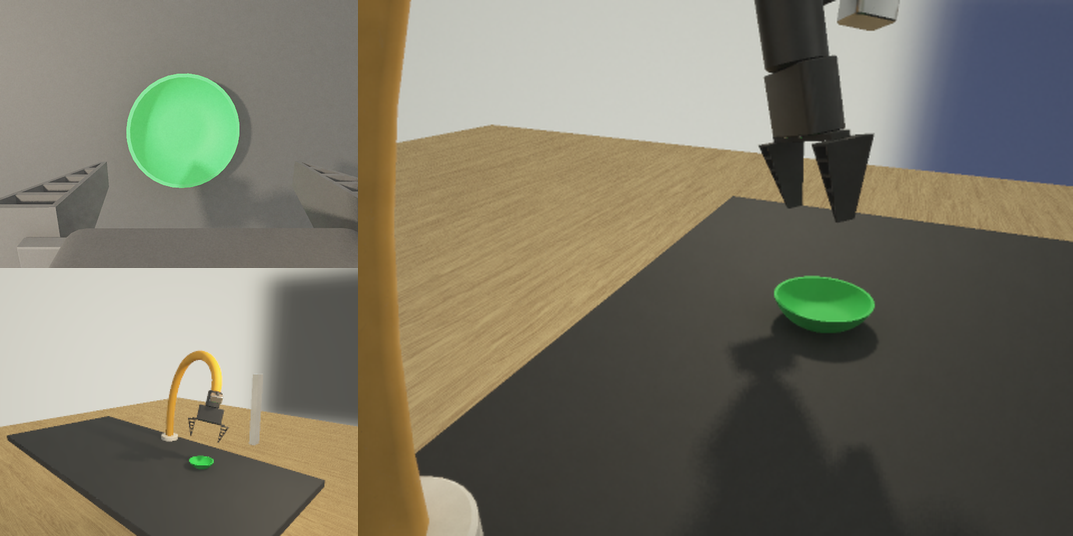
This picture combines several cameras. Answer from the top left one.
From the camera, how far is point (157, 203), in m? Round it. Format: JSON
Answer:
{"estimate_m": 0.29}
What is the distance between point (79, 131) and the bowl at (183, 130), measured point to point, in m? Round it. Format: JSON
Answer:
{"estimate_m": 0.09}
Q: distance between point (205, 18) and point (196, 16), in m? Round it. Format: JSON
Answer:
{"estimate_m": 0.01}
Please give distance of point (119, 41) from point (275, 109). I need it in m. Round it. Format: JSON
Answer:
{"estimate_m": 0.16}
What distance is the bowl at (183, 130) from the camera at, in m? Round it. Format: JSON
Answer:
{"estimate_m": 0.28}
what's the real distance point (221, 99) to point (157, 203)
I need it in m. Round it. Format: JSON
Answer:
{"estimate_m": 0.12}
